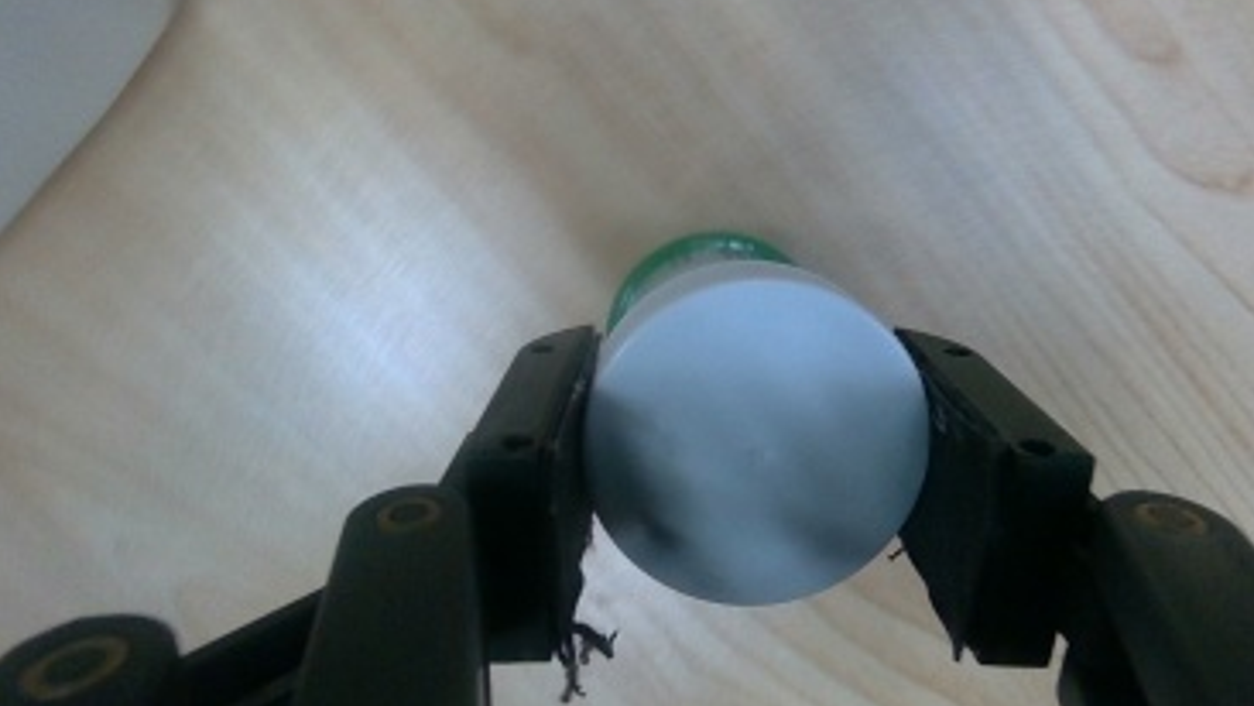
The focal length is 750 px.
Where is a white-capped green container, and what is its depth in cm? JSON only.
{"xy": [755, 402], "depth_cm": 8.2}
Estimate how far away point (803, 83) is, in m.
0.142
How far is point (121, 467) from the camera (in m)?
0.149
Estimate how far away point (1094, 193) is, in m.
0.154
